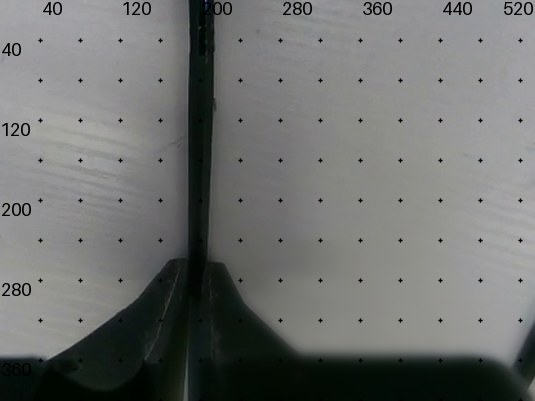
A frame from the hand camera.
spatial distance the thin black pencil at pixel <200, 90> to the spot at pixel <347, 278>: 71 millimeters
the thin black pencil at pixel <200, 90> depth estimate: 126 millimeters
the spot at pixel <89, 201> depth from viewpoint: 137 millimeters
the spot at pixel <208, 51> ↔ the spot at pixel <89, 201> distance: 53 millimeters
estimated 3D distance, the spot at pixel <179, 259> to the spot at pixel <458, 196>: 80 millimeters
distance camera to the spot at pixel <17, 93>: 123 millimeters
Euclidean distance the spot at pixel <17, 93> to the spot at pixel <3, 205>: 33 millimeters
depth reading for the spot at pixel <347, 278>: 154 millimeters
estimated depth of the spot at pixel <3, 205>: 135 millimeters
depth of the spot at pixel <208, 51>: 122 millimeters
